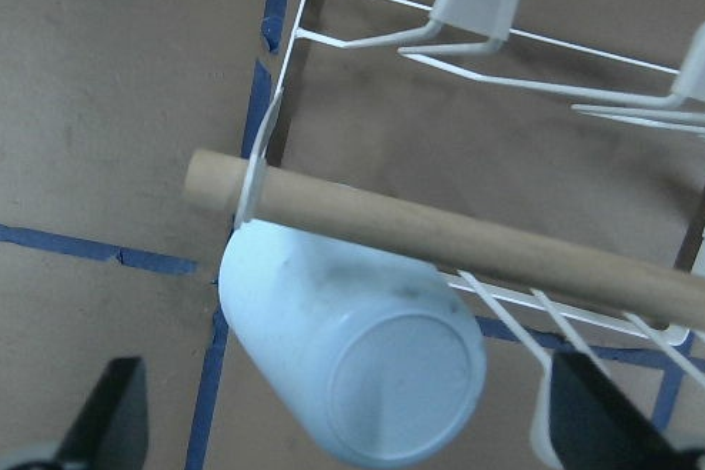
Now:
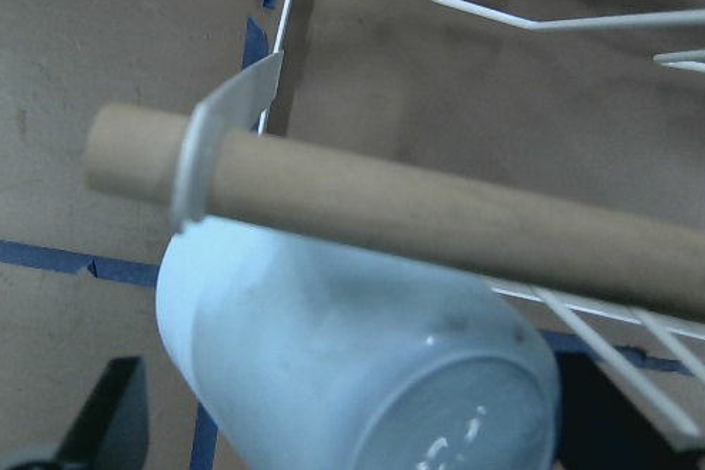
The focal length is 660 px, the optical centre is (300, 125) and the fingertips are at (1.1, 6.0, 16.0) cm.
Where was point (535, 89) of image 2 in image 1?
[481, 126]
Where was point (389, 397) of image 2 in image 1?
[360, 331]
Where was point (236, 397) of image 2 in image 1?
[267, 330]
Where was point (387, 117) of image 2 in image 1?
[365, 143]
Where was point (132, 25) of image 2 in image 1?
[162, 62]
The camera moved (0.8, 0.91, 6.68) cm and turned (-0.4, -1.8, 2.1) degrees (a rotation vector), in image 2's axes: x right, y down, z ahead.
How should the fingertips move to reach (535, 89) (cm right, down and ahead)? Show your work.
Match in image 1: (481, 126)
Lens distortion: small
Without the rotation = (481, 126) rotated by (0.4, 1.8, -2.1) degrees = (503, 114)
Disparity in x = 503 - 535 = -32 px
Pixels from centre = 503 - 300 = 203 px
Depth = (focal length · move right - pixels from centre · move ahead) / disparity = (660 · 0.8 - 203 · 6.68) / (-32) = (528 - 1356.04) / (-32) = -828.04 / (-32) = 25.9 cm
Right of the camera = (x - centre x) · depth / focal length = (535 - 300) · 25.9 / 660 = 9.2 cm
Down from the camera = (y - centre y) · depth / focal length = (89 - 125) · 25.9 / 660 = -1.4 cm
Offset = (right, down, depth) - fingertips = (9.2, -1.4, 25.9) - (1.1, 6.0, 16.0) = (8.1, -7.4, 9.9) cm
Would the fingertips close on that exact spot? no
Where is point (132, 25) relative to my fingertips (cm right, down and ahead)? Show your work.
Match in image 1: (162, 62)
Lens distortion: small
Without the rotation = (162, 62) rotated by (0.4, 1.8, -2.1) degrees = (181, 62)
Disparity in x = 181 - 132 = 49 px
Pixels from centre = 181 - 300 = -119 px
Depth = (focal length · move right - pixels from centre · move ahead) / disparity = (660 · 0.8 - (-119) · 6.68) / 49 = (528 - (-794.92)) / 49 = 1322.92 / 49 = 27.0 cm
Right of the camera = (x - centre x) · depth / focal length = (132 - 300) · 27.0 / 660 = -6.9 cm
Down from the camera = (y - centre y) · depth / focal length = (25 - 125) · 27.0 / 660 = -4.1 cm
Offset = (right, down, depth) - fingertips = (-6.9, -4.1, 27.0) - (1.1, 6.0, 16.0) = (-8.0, -10.1, 11.0) cm
Would the fingertips close on that exact spot? no
